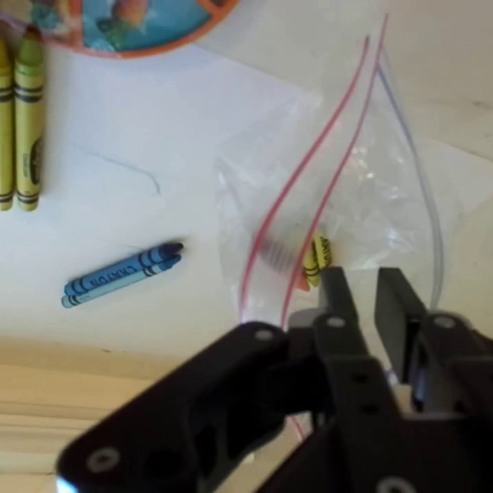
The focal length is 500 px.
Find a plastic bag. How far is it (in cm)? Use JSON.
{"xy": [320, 170], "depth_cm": 21.3}
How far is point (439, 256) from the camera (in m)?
0.278
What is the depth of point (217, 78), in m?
0.171
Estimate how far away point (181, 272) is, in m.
0.285
